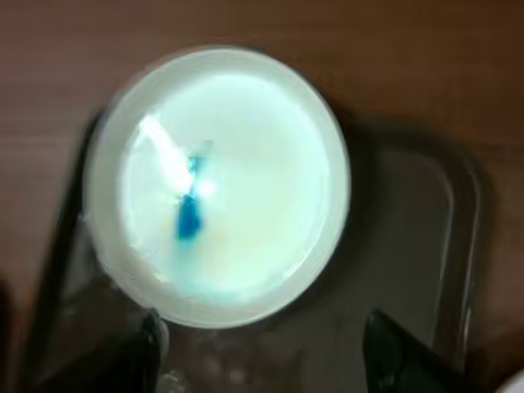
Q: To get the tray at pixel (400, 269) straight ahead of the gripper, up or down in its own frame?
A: down
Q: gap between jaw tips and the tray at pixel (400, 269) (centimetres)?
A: 17.0
